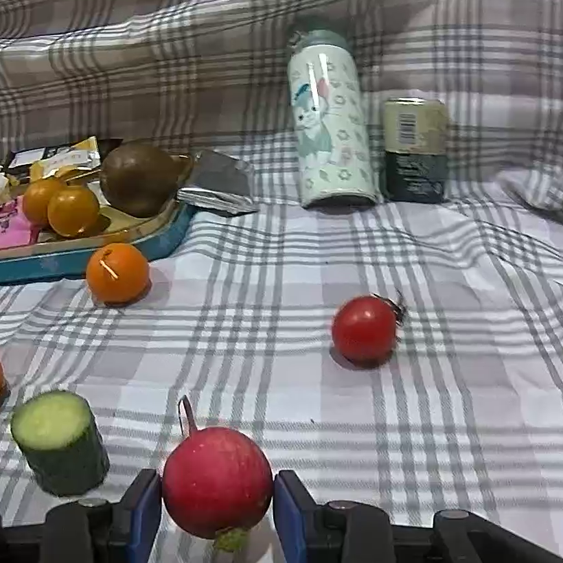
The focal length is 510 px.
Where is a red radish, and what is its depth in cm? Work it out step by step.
Location: (218, 480)
Opposite edges: (169, 454), (265, 515)
Size in pixels = sqrt((265 - 169)^2 + (515 - 454)^2) = 114 px
True size ≈ 3.1 cm
Distance = focal length * true size / size in pixels = 510 * 3.1 / 114 = 13.9 cm
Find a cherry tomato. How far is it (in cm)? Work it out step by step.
Location: (366, 329)
Opposite edges: (331, 322), (397, 338)
Size in pixels = sqrt((397 - 331)^2 + (338 - 322)^2) = 68 px
True size ≈ 3.4 cm
Distance = focal length * true size / size in pixels = 510 * 3.4 / 68 = 25.5 cm
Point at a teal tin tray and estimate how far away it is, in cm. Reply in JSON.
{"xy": [29, 267], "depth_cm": 36.7}
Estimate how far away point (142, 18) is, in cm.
41.8
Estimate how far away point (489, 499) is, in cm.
18.3
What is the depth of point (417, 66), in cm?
39.6
